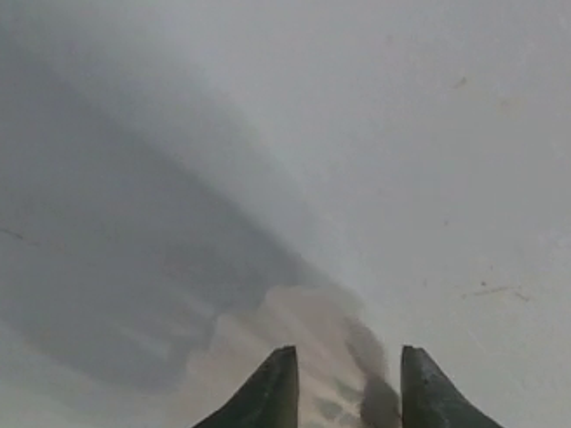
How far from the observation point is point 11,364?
17.1 cm

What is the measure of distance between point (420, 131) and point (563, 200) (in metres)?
0.04

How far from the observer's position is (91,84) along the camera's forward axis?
0.460 ft

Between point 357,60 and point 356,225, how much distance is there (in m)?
0.04

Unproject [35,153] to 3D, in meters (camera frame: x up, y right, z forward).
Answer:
(0.012, -0.051, 0.146)

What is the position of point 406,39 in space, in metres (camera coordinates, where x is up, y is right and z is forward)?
(0.035, 0.025, 0.138)

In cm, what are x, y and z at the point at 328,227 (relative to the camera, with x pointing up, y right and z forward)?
(-0.3, 1.0, 15.7)

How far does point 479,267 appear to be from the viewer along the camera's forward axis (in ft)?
0.54

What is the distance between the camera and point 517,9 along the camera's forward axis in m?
0.14

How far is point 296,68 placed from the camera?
140mm

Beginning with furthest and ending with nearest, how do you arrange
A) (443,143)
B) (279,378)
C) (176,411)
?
1. (176,411)
2. (443,143)
3. (279,378)

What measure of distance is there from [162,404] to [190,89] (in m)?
0.09

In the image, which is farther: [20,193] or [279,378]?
[20,193]

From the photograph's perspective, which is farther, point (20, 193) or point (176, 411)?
point (176, 411)

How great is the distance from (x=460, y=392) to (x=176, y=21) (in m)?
0.09

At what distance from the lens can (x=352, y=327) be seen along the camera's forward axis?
0.17 meters

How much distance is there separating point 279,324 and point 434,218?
0.05 m

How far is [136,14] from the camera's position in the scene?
134 millimetres

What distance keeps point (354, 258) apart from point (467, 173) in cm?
3.3

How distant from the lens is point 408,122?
14.6 cm

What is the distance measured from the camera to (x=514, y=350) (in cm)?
17.6

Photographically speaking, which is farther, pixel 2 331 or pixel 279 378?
pixel 2 331

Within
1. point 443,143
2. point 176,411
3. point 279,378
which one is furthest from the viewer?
point 176,411
